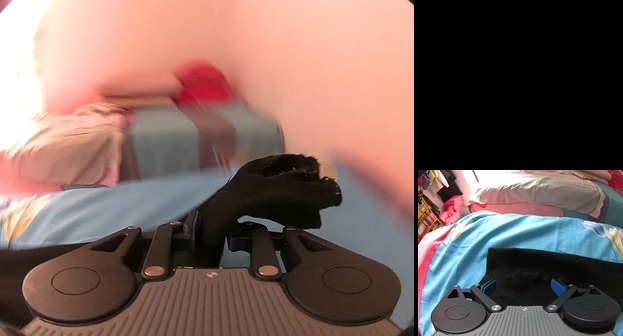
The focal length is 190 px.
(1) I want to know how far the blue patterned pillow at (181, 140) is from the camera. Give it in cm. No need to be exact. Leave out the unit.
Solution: 72
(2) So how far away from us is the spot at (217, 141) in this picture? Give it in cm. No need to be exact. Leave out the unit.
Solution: 76
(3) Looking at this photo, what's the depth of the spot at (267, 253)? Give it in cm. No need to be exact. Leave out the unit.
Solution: 7
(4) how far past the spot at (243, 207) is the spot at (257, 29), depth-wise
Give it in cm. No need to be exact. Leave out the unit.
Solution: 84
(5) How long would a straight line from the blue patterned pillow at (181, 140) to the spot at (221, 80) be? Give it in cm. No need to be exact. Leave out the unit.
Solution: 59
